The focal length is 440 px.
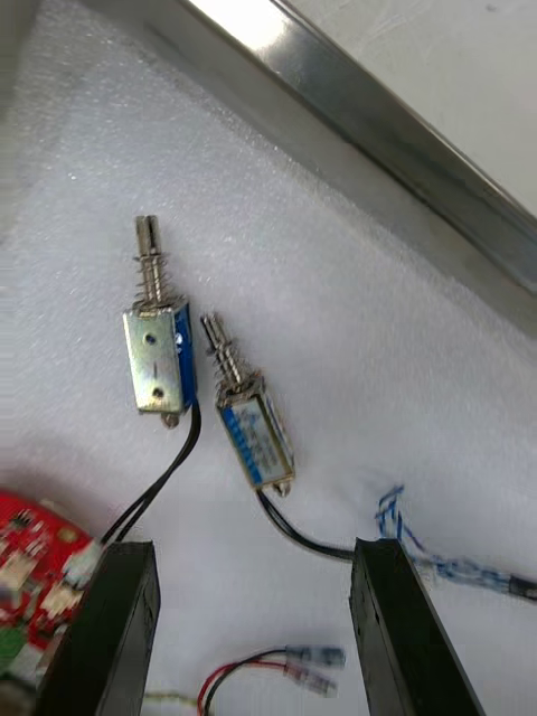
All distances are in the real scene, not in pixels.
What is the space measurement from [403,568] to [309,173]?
0.319 ft

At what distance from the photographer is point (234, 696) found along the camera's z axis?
18.4 centimetres

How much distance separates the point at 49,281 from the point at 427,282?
0.354 feet

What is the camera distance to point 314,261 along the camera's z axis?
0.12 meters

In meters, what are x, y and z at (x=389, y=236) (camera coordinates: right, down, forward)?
(0.037, -0.031, 0.121)

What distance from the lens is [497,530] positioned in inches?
6.11

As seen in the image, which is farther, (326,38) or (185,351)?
(185,351)

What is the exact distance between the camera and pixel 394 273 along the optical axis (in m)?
0.12

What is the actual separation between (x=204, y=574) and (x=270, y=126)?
150mm

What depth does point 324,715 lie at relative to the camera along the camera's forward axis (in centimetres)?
18.8

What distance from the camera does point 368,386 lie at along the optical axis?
137 millimetres

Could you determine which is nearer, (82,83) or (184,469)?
(82,83)

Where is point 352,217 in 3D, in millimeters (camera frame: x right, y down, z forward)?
(26, -35, 120)

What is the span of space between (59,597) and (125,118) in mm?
150

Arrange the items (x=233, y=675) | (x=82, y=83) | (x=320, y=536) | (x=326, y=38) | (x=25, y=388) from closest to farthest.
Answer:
1. (x=326, y=38)
2. (x=82, y=83)
3. (x=25, y=388)
4. (x=320, y=536)
5. (x=233, y=675)

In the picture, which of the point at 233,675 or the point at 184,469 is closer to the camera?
the point at 184,469

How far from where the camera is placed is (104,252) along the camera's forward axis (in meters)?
0.12

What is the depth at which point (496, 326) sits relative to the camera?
13.1 cm

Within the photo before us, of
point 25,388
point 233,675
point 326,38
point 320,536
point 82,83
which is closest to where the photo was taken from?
point 326,38

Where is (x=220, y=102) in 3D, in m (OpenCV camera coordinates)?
(-0.009, -0.062, 0.110)

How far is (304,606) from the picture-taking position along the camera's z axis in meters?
0.17

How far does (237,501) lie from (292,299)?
0.239 ft
